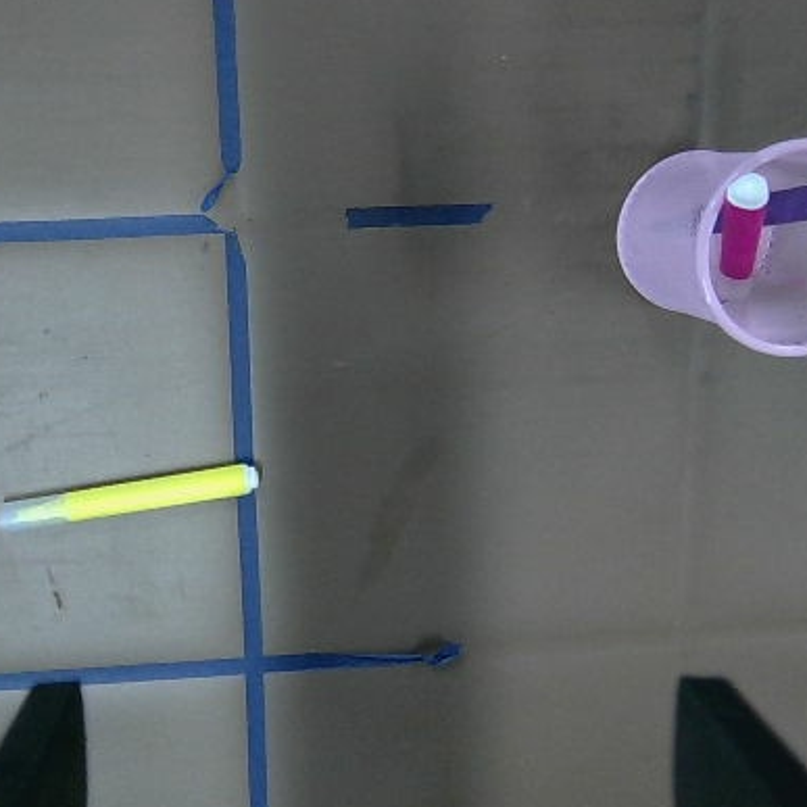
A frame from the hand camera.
With 20 inches more along my pointing direction, would I still be short of the pink pen at x=747, y=192? -> No
Gripper-frame vertical error to the pink pen at x=747, y=192 (inches)? Round it. Just the number. Positive means down. -> -4
Looking at the image, is the pink pen at x=747, y=192 situated on the gripper's left or right? -> right
